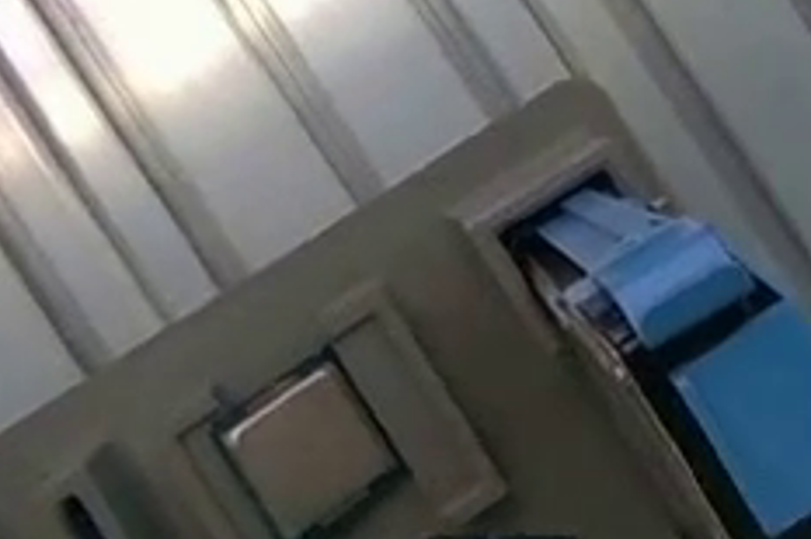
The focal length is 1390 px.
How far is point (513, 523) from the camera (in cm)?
33.3
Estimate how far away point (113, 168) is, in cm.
34.6
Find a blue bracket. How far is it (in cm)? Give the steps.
Position in the image: (743, 356)
Endpoints: (670, 379), (775, 288)
Span in the image = √((775 - 670)² + (379 - 288)²) = 139 px
Actual span ≈ 2.0 cm
Depth = focal length · actual span / span in the image = 1390 · 2.0 / 139 = 20.0 cm
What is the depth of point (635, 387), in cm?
19.3
